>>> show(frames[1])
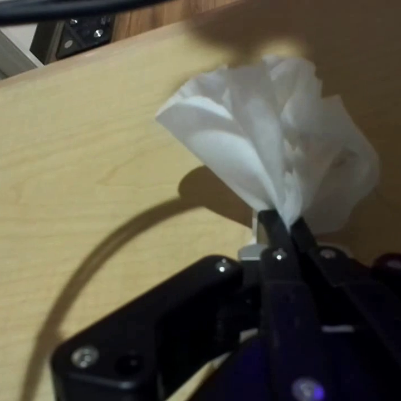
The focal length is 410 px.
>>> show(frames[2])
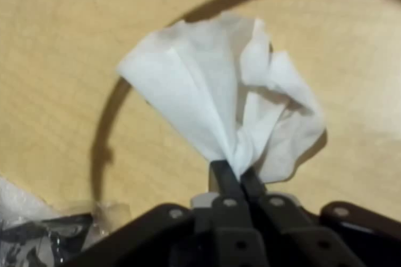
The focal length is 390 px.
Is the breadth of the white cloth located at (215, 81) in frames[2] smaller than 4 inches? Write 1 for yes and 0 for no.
1
